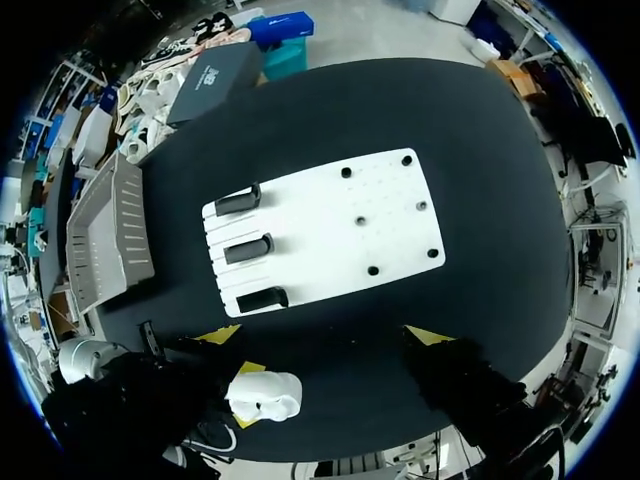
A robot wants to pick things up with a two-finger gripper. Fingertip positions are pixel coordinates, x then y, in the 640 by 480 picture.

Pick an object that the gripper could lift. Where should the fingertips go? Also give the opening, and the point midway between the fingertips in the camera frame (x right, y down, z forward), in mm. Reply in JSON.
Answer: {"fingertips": [[241, 187], [247, 220]], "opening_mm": 44, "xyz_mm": [-100, -60, 245]}

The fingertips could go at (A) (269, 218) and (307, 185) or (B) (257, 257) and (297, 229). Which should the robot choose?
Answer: B

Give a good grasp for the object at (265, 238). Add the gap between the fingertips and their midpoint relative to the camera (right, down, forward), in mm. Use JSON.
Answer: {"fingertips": [[264, 249], [287, 233]], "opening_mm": 34, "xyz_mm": [-57, -11, 243]}

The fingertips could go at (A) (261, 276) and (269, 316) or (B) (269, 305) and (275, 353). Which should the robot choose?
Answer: A

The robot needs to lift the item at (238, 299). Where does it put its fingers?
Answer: [[261, 279], [272, 312]]

